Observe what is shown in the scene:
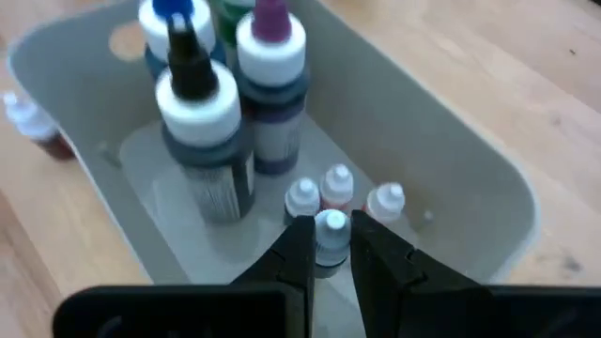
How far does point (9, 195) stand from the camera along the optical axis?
0.175 meters

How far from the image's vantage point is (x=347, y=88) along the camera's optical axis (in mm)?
183

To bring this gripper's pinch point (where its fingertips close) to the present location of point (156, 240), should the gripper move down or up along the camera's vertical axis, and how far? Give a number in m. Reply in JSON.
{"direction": "down", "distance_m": 0.020}

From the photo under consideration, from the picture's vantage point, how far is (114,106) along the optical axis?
0.589ft

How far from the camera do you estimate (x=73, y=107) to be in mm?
155

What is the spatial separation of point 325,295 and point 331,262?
73 millimetres

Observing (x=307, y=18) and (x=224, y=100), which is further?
(x=307, y=18)

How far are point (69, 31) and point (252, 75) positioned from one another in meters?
0.089

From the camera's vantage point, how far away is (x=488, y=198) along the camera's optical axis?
13.7 cm

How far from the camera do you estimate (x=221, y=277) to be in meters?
0.170

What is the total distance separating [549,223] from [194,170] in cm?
24.0

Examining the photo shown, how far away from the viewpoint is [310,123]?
224 mm

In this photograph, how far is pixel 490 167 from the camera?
13.9cm

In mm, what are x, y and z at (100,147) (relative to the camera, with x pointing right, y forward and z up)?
(-120, 179, 14)

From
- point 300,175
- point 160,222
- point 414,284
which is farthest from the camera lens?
point 300,175

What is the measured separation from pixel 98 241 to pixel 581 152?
35.8cm

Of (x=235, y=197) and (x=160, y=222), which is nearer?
(x=235, y=197)

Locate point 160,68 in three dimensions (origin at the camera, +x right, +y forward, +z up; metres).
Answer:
(-0.061, 0.129, 0.044)

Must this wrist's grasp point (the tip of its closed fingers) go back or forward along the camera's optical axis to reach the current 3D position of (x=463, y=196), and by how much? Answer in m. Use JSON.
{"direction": "forward", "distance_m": 0.040}

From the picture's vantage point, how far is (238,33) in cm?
12.2

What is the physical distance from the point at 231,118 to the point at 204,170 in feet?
0.084

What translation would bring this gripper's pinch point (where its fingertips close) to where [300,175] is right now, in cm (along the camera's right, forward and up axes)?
(-1.2, 9.5, 1.5)

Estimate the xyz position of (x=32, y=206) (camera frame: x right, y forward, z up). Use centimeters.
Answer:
(-15.7, 17.4, -2.1)

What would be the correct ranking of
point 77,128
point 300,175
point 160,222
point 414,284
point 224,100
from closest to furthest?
1. point 414,284
2. point 224,100
3. point 77,128
4. point 160,222
5. point 300,175

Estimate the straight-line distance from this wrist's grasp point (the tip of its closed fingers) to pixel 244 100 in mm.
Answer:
69

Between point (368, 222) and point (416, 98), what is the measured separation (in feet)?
0.287

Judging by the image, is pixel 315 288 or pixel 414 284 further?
pixel 315 288
